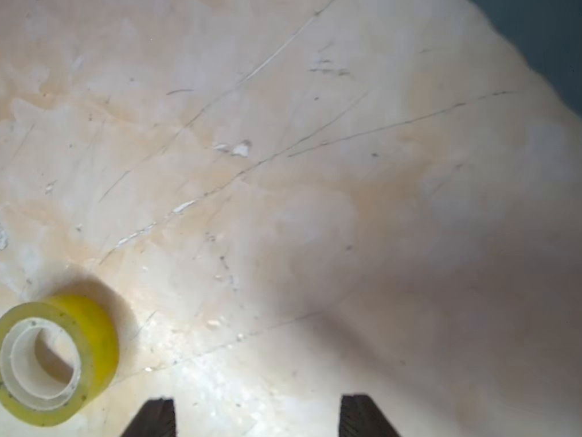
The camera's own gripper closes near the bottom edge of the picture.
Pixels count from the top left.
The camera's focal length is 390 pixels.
the yellowish roll at (x=51, y=356) left/right of gripper	left
